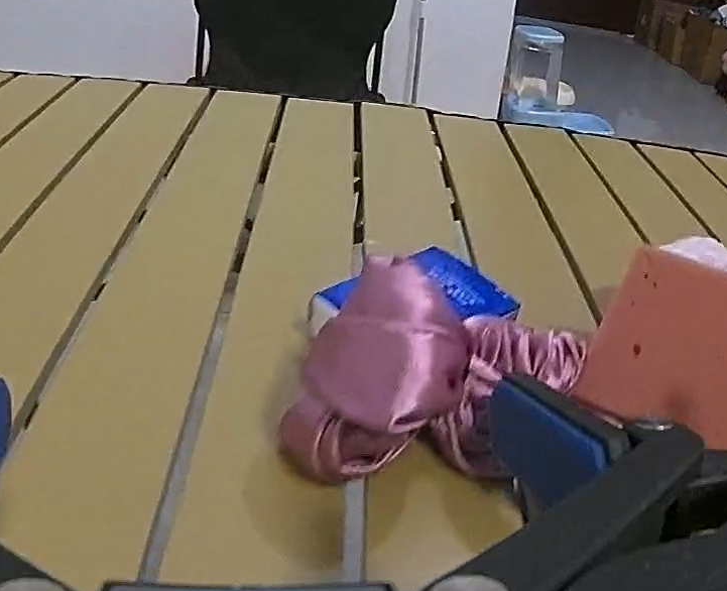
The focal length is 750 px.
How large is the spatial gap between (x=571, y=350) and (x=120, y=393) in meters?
0.168

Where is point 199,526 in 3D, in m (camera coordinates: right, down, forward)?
(-0.050, 0.075, 0.228)

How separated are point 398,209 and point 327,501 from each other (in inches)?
9.33

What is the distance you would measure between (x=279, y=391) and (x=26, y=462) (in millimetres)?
101

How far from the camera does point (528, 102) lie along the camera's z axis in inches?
73.20

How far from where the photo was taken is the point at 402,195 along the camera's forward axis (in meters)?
0.469

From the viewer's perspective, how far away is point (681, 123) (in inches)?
104.47

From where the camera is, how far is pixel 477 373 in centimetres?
25.8

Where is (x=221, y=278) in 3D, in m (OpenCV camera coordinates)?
(-0.068, -0.008, 0.356)

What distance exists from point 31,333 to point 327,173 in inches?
9.43

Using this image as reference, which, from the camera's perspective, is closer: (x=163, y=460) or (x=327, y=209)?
(x=163, y=460)

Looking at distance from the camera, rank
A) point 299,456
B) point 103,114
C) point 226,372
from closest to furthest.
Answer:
point 299,456 → point 226,372 → point 103,114

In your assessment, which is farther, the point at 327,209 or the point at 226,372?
the point at 327,209

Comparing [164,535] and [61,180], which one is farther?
[61,180]

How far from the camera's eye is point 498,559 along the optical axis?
0.073 metres

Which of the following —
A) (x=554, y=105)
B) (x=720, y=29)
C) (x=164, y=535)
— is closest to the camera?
(x=164, y=535)

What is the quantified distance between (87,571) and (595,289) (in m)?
0.291

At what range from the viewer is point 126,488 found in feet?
0.771

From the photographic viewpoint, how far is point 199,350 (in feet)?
1.003

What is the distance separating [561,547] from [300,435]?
0.574 feet

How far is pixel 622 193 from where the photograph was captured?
20.39 inches

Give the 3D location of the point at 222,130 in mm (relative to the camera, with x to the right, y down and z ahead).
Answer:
(-101, -118, 524)

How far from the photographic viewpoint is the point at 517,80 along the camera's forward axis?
1850 mm
